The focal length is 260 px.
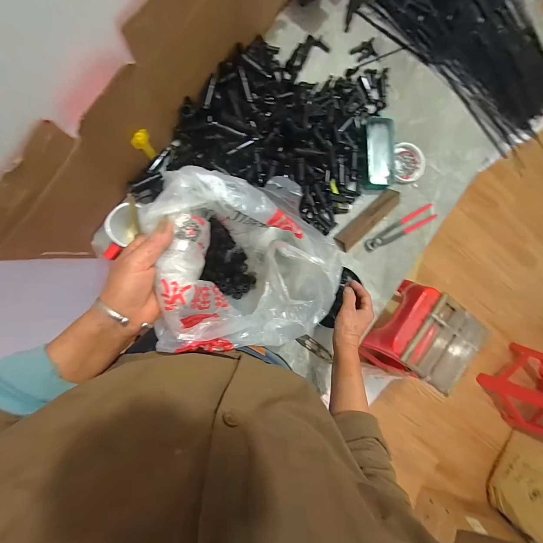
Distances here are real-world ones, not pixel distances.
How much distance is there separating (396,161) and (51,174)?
0.684 m

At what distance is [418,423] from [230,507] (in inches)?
75.76

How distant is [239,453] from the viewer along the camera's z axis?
0.176 meters

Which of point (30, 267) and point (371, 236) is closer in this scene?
point (30, 267)

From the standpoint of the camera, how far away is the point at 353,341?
1.563ft

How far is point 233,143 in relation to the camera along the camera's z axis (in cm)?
53.0

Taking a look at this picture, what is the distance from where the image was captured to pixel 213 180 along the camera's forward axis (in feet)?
0.965

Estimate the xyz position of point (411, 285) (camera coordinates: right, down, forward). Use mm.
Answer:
(567, 58, 1078)

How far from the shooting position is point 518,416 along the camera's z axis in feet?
5.699

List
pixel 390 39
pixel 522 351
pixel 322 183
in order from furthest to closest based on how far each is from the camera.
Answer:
pixel 522 351, pixel 390 39, pixel 322 183

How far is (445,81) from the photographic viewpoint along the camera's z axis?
0.696m

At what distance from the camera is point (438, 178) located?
2.257 ft

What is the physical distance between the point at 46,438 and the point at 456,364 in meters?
1.271

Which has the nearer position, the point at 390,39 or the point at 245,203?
the point at 245,203

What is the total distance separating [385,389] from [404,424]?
24.6 centimetres

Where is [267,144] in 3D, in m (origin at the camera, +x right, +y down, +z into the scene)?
(-0.008, -0.260, 0.539)

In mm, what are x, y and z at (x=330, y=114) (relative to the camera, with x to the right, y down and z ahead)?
(132, -353, 600)

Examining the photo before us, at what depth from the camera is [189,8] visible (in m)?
0.353

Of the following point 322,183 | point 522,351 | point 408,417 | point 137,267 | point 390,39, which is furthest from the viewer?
point 522,351

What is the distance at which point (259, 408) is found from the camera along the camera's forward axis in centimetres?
23.0

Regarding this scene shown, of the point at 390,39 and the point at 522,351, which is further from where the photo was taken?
the point at 522,351

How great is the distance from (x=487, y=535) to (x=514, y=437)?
594mm

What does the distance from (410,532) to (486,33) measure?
3.232 ft
